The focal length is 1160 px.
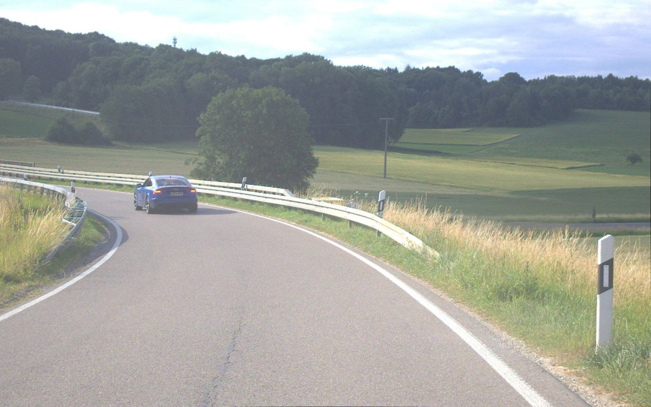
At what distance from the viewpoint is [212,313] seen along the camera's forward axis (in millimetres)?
13383

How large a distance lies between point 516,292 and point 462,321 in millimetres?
1351

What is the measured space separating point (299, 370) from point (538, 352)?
224 cm

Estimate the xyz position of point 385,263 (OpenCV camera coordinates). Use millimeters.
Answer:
(1094, 1121, 20500)

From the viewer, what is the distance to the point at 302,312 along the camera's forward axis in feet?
43.7

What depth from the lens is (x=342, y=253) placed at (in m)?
23.0

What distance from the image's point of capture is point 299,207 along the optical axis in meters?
39.5

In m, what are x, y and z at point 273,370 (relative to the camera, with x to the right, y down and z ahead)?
(-0.40, 1.37, 9.34)

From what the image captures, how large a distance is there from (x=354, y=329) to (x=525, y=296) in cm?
245

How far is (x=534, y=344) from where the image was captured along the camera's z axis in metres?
10.5

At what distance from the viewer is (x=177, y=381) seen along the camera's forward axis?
881 centimetres

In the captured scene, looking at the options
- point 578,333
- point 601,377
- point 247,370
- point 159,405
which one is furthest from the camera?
point 578,333

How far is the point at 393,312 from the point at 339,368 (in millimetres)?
3900

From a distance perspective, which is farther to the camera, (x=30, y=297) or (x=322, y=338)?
(x=30, y=297)

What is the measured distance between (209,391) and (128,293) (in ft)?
25.8

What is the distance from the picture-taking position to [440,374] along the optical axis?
9051mm

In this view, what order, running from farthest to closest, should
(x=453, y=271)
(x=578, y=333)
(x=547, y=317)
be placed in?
1. (x=453, y=271)
2. (x=547, y=317)
3. (x=578, y=333)

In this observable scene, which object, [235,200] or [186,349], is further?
[235,200]

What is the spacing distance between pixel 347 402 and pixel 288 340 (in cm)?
311

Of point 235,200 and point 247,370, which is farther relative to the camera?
point 235,200

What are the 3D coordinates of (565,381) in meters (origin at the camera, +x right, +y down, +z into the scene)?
(1.83, 1.37, 8.79)

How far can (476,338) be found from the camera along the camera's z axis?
10985 mm

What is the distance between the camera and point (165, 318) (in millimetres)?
12933
